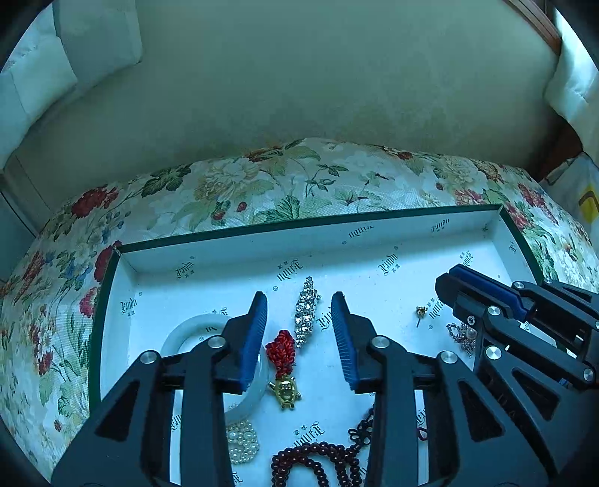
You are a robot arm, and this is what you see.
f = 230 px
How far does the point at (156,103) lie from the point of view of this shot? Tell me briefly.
About 232 mm.
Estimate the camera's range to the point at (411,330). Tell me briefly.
129 mm from the camera.
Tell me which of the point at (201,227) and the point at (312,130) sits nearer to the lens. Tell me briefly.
The point at (201,227) is nearer.
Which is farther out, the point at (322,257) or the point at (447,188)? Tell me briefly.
Probably the point at (447,188).
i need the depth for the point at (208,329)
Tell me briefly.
The depth is 131 mm.
